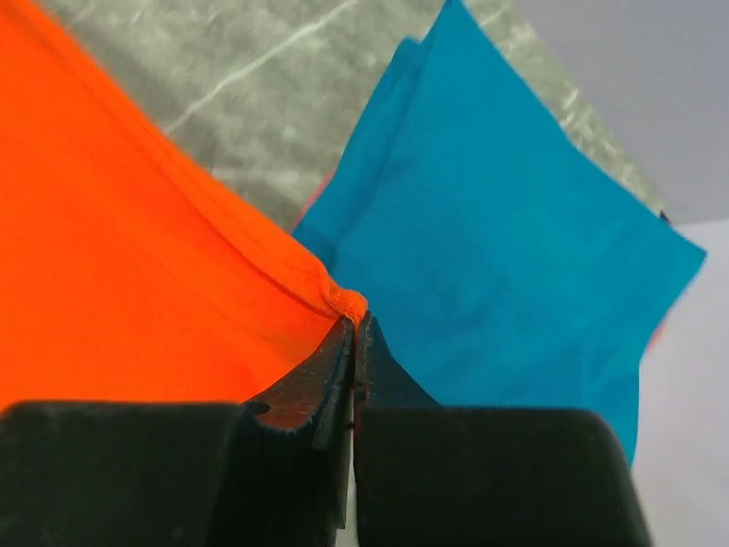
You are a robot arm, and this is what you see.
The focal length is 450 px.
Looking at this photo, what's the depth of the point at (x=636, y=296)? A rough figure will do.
32 cm

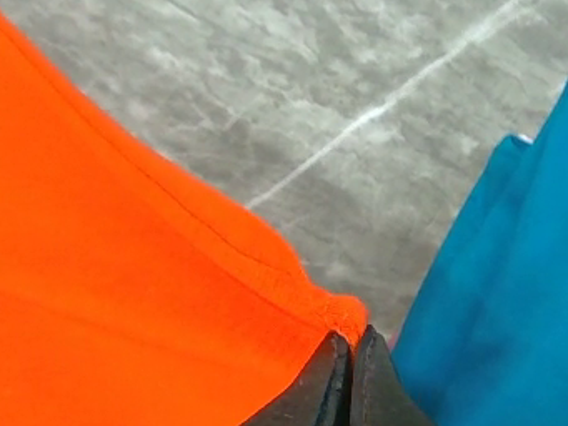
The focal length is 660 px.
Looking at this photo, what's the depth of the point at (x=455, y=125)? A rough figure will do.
28 cm

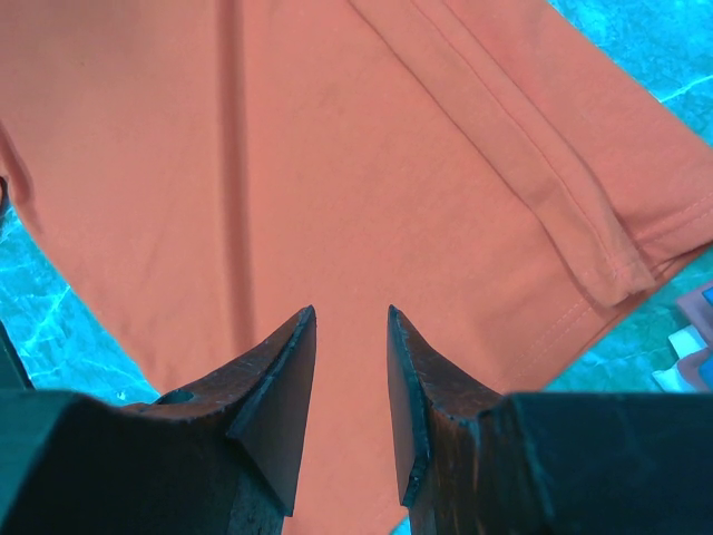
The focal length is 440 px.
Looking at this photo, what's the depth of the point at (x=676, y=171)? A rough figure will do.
20 cm

